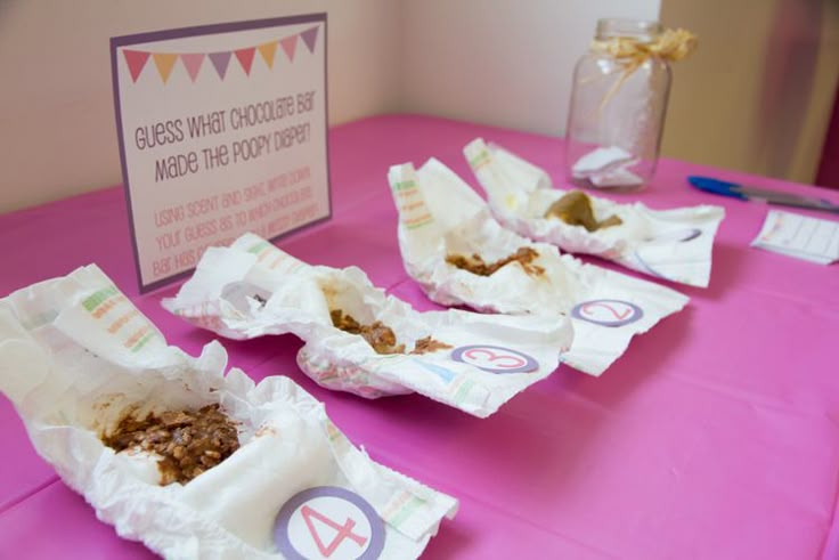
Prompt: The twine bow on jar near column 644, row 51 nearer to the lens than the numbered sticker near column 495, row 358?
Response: No.

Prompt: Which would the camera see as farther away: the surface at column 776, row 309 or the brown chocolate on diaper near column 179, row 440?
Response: The surface at column 776, row 309.

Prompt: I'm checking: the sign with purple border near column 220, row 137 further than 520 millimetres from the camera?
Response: Yes.

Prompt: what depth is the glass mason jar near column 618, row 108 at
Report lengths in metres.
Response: About 1.249 metres.

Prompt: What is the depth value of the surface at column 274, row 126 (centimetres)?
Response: About 95.3 centimetres.

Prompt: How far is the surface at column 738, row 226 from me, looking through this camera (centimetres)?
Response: About 108.5 centimetres.

